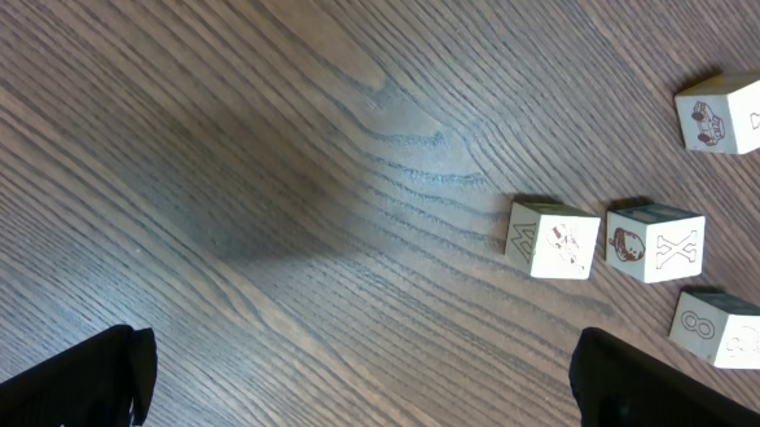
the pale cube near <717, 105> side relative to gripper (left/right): right
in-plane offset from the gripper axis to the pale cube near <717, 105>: 17.3 cm to the right, 2.8 cm up
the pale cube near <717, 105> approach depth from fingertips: 12.4 cm
